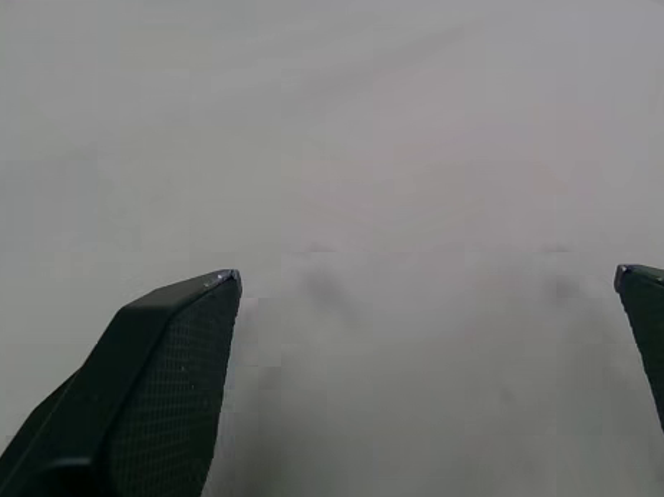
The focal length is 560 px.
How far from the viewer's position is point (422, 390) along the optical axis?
0.117m

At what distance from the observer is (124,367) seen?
0.216ft

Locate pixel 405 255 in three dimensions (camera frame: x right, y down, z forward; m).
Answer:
(0.018, 0.002, 0.141)

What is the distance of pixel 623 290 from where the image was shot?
97 mm

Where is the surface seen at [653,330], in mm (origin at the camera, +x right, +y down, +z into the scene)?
(51, 13, 87)

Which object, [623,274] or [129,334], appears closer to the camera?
[129,334]

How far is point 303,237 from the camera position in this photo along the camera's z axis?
14.7 cm

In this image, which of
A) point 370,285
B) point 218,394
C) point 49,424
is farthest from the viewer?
point 370,285

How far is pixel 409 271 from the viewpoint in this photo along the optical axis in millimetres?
138

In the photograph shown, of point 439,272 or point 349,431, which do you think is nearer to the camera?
point 349,431

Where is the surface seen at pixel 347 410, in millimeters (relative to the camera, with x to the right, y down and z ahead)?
(3, 32, 115)

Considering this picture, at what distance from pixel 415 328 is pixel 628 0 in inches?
7.70

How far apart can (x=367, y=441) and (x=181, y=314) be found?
0.051 meters

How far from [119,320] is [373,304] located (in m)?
0.069

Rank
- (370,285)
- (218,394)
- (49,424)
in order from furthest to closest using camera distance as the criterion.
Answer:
(370,285) → (218,394) → (49,424)

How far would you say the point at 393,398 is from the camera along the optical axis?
0.382ft

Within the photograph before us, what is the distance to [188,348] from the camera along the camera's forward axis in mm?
79

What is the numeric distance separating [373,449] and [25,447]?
0.206 ft

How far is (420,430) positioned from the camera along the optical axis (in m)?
0.111

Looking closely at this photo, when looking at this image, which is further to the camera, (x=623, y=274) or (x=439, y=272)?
(x=439, y=272)

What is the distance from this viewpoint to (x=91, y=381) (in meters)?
0.065

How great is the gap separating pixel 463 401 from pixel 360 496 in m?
0.028
